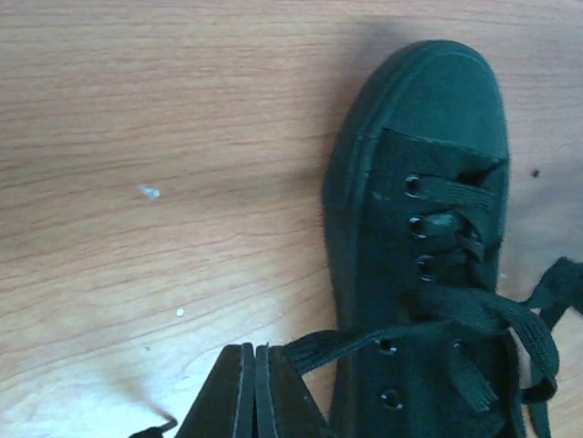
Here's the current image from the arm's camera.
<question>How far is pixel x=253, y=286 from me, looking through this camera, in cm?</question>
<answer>about 20.9 centimetres</answer>
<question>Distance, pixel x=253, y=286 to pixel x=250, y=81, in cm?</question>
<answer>about 8.9 centimetres</answer>
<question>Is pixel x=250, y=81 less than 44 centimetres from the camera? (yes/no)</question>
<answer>yes</answer>
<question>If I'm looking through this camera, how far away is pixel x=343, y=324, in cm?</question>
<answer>about 21.6 centimetres</answer>
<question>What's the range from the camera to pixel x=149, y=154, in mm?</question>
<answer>about 189 millimetres</answer>
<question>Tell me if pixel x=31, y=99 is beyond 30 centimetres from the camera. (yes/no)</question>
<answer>no</answer>
